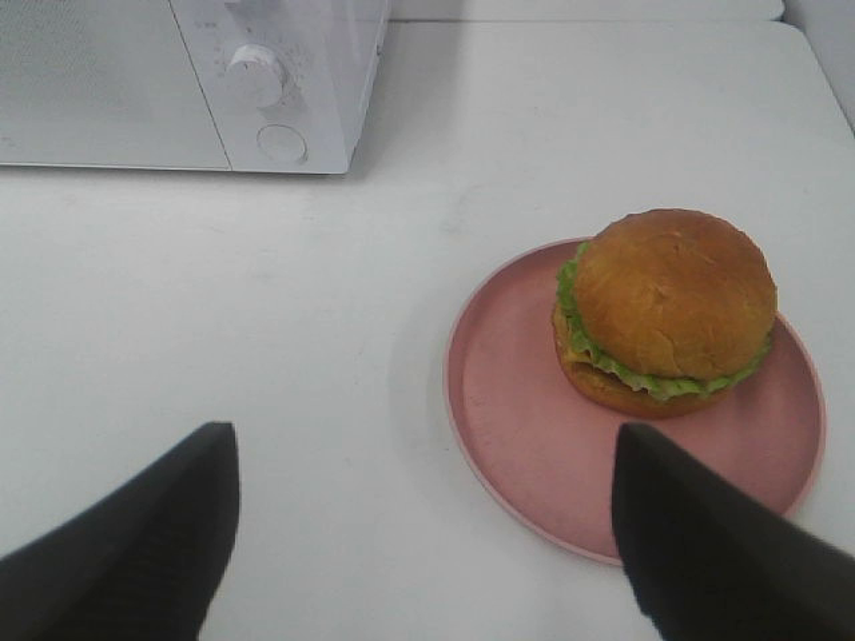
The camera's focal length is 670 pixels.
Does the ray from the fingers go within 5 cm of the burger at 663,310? No
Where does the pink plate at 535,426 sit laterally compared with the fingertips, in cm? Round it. right by 7
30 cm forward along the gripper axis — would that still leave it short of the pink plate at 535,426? No
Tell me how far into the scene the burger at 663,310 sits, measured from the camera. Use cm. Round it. 33
